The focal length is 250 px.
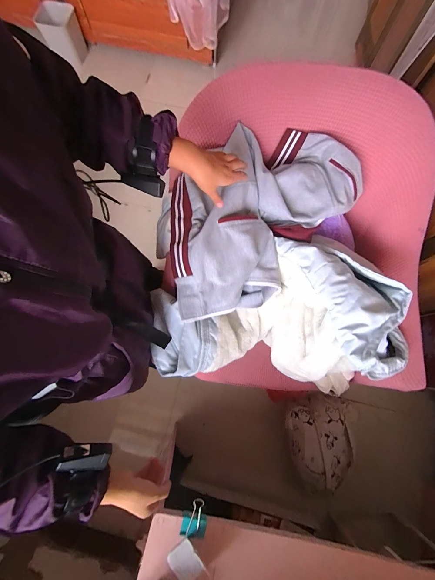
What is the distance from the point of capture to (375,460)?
47.77 inches

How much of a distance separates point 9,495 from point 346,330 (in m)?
0.591

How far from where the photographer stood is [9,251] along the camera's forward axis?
7.45 inches

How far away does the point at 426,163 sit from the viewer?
62.6 centimetres

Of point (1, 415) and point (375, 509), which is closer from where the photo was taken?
point (1, 415)

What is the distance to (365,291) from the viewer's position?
1.829ft

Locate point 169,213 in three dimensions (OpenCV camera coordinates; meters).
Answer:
(-0.120, -0.192, 0.630)

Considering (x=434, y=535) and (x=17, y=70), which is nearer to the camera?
(x=17, y=70)

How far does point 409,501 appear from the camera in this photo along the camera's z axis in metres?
1.098

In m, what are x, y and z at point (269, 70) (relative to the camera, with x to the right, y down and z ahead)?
(0.121, -0.511, 0.581)

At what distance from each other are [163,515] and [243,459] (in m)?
0.902

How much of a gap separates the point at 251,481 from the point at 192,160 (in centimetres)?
137.9

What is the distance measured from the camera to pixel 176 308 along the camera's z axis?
0.595 metres

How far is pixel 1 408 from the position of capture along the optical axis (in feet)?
0.734

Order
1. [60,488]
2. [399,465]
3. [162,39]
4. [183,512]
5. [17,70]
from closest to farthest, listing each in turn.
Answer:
[17,70], [60,488], [183,512], [399,465], [162,39]

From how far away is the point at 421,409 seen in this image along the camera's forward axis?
121.5 centimetres

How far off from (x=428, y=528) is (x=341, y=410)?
1.847ft

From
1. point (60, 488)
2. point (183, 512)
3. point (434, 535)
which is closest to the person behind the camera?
point (60, 488)

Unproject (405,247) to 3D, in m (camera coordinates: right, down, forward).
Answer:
(0.507, -0.115, 0.676)

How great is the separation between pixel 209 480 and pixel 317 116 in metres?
1.424

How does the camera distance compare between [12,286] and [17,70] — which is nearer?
[12,286]

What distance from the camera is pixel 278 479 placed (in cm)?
122.9

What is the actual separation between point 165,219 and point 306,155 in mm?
402
